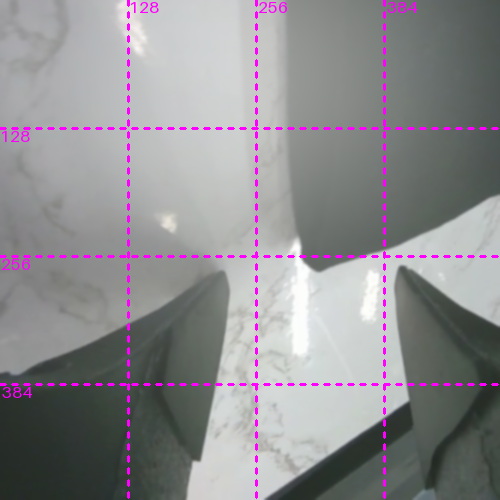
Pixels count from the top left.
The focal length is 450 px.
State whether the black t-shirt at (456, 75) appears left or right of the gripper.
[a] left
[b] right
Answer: [b] right
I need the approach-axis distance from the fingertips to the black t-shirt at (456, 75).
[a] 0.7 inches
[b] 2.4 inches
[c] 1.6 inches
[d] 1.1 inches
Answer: [b] 2.4 inches
